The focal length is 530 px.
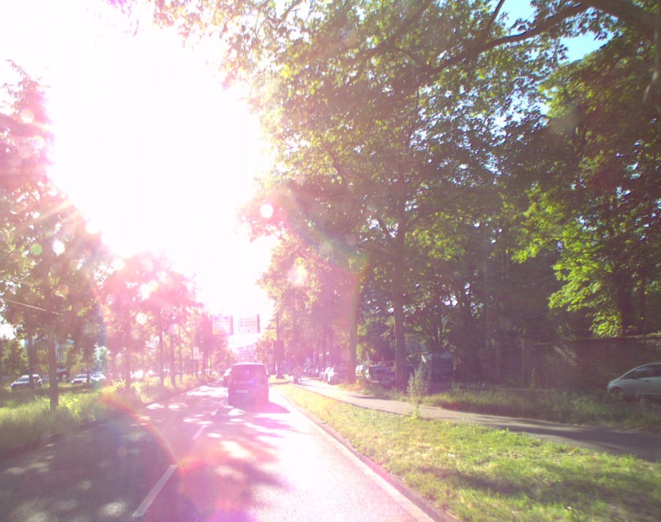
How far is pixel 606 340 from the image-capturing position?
1099 inches

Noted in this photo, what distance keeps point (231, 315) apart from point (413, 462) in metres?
56.3

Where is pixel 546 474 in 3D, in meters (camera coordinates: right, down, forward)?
(2.50, 2.50, 6.42)

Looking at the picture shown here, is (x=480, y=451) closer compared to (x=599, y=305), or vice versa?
(x=480, y=451)

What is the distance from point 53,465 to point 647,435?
9589 mm

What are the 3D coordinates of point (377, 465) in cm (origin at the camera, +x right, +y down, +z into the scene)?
(68, 293, 756)

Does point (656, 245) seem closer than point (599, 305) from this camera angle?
Yes

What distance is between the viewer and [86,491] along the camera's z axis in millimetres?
5921

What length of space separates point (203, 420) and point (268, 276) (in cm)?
2917

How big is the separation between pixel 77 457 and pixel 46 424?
3826 millimetres

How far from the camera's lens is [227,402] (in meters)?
22.9

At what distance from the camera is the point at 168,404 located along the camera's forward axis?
72.8 feet

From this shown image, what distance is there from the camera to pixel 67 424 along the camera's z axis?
39.1 feet

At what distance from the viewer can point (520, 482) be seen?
5921 mm

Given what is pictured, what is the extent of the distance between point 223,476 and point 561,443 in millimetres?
5262

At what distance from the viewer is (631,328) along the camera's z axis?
2839 centimetres

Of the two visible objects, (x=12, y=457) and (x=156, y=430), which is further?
(x=156, y=430)

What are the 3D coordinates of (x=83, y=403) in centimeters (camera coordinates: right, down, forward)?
(-860, 478, 1683)

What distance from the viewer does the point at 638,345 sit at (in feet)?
84.9

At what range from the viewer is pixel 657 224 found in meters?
22.5

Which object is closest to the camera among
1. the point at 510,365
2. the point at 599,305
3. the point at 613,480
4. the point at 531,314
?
the point at 613,480

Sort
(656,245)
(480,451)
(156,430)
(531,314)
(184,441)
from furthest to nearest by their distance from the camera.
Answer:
(531,314) > (656,245) > (156,430) > (184,441) > (480,451)

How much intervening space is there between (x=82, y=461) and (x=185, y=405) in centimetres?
1388
